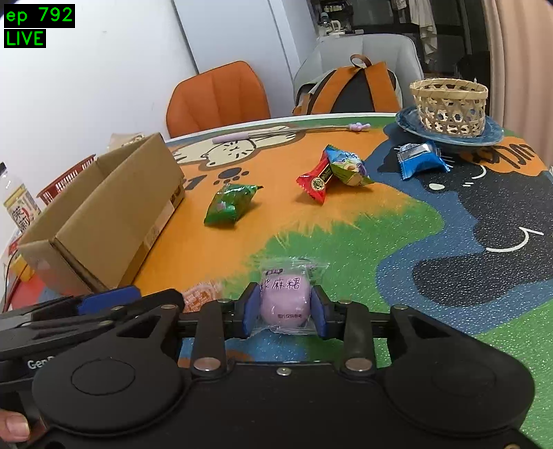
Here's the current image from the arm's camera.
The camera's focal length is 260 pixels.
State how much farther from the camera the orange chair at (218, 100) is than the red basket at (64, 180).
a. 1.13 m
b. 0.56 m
b.
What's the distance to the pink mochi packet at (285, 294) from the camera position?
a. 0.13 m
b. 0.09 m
a.
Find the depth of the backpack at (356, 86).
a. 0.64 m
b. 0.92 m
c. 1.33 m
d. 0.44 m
a.
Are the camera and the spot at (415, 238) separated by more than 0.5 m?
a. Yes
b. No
b.
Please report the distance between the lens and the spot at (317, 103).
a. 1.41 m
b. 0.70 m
b.
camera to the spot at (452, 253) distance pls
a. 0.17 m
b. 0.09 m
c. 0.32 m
a.
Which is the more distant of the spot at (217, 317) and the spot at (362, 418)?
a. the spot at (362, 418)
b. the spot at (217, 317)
b.
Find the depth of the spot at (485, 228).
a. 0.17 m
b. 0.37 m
a.
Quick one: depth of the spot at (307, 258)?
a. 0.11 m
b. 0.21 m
b.
